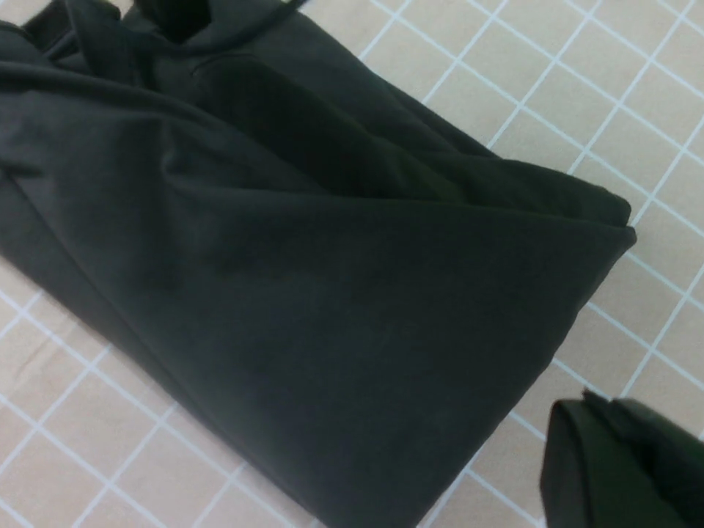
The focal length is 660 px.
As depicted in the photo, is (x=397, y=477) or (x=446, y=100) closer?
(x=397, y=477)

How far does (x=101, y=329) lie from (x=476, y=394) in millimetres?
198

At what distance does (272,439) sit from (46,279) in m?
0.15

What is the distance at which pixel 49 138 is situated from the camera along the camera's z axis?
32.2 centimetres

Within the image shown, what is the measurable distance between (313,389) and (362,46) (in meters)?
0.22

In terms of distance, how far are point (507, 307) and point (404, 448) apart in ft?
0.28

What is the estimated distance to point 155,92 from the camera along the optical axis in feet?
1.17

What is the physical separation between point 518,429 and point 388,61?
0.23 metres

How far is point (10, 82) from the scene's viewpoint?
0.33 m

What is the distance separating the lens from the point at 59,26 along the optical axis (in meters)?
0.38

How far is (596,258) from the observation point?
33.1 cm

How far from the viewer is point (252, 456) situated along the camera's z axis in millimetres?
326

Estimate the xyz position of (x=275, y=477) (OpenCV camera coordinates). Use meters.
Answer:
(-0.038, 0.105, 0.325)

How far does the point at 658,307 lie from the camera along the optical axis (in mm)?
383

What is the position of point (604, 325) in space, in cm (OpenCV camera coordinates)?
(14.4, 3.5, 37.8)

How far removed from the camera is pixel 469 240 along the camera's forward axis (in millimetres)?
324

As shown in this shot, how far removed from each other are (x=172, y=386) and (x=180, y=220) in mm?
88

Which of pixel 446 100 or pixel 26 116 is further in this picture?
pixel 446 100

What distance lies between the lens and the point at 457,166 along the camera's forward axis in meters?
0.37

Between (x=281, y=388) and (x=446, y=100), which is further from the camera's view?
(x=446, y=100)

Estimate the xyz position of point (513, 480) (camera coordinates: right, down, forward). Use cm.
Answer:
(8.6, 11.6, 35.4)
